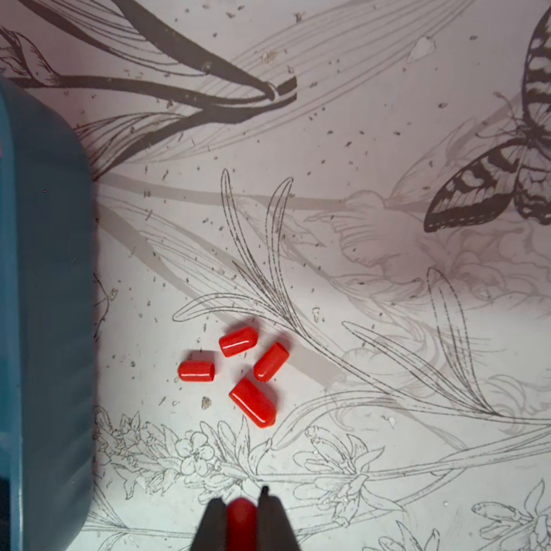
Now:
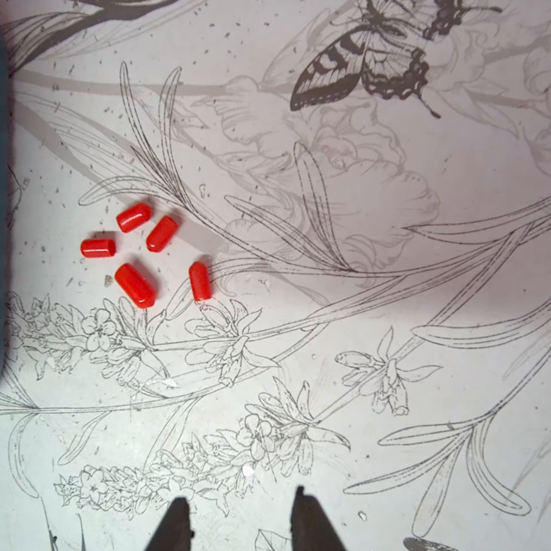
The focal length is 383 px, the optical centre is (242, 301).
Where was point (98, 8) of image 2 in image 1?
[196, 109]
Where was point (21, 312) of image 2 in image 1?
[108, 427]
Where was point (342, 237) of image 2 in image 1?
[484, 377]
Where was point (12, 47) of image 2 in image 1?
[96, 149]
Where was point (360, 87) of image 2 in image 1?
[511, 209]
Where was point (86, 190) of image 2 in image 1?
[181, 305]
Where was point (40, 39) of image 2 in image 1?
[130, 141]
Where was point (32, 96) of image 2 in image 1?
[120, 202]
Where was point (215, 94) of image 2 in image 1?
[332, 209]
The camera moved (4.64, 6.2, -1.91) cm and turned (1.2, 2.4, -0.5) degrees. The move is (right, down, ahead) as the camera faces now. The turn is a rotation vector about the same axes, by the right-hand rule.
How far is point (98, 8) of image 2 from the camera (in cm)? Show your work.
Same point in image 1: (196, 109)
Lens distortion: small, but non-square pixels can throw off triangulation
Depth ≈ 19.9 cm
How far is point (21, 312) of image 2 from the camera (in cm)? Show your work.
Same point in image 1: (108, 427)
Lens distortion: small, but non-square pixels can throw off triangulation
Depth ≈ 22.2 cm
